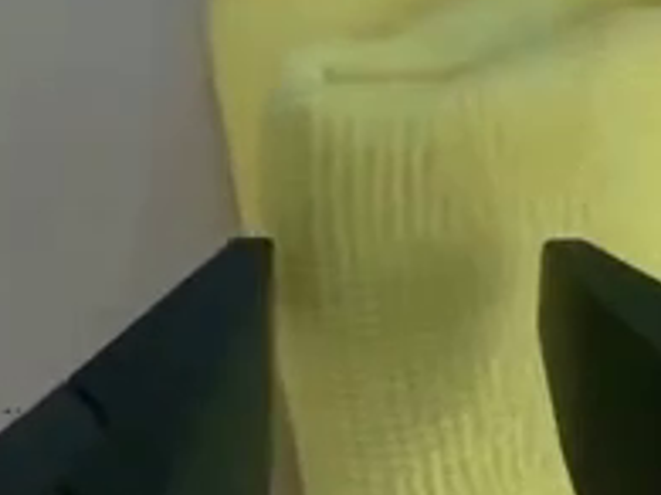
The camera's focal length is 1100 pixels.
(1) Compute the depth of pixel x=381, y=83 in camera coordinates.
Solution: ~13.6 cm
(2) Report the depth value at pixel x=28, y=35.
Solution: ~15.9 cm
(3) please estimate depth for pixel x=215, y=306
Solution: ~8.8 cm
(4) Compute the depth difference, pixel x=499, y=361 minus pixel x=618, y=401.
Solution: ~4.4 cm
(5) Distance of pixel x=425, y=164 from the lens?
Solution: ~13.2 cm
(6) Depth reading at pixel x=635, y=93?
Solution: ~13.8 cm
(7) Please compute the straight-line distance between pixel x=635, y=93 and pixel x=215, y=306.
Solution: ~7.4 cm
